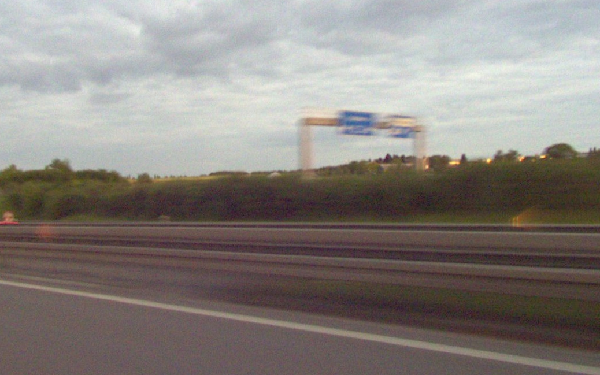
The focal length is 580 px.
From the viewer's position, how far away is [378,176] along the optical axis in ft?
135

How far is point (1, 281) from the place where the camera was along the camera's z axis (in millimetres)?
13096

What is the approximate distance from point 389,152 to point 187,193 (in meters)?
22.3

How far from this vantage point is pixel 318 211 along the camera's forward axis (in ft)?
163

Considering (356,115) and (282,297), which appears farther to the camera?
(356,115)

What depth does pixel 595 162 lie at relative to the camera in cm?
3560

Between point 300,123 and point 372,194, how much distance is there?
1690 centimetres

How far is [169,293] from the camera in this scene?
10749mm

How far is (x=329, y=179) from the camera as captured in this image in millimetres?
46736

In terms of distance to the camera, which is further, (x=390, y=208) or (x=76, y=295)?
(x=390, y=208)

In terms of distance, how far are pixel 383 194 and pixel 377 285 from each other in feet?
109

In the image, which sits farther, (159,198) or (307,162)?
(159,198)

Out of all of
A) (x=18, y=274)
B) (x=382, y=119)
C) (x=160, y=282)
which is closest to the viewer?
(x=160, y=282)

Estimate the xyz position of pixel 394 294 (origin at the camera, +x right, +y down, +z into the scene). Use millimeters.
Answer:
(1534, 1728, 9789)

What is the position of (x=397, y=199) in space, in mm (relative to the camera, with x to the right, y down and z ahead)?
(6374, 812, 39879)

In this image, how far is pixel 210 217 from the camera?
5446 centimetres

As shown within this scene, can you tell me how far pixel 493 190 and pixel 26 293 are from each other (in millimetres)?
29475

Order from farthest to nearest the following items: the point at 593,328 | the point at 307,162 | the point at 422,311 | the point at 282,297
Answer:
the point at 307,162, the point at 282,297, the point at 422,311, the point at 593,328

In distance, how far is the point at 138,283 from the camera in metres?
11.8

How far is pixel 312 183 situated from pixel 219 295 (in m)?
41.3

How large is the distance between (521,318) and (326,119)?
168 ft

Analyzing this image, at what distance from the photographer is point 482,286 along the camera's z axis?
745cm

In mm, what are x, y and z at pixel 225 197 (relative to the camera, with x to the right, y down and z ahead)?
(-6690, 915, 51214)
